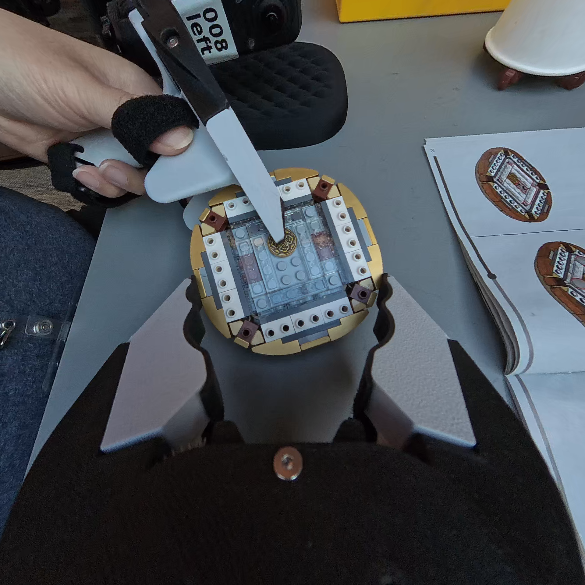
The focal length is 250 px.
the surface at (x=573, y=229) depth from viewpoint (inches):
6.7
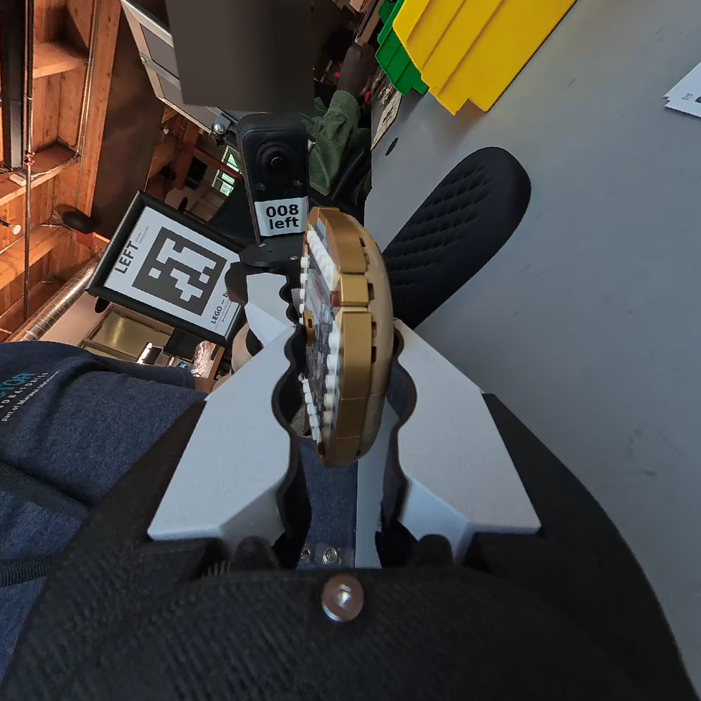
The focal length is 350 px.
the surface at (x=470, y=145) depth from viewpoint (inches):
13.6
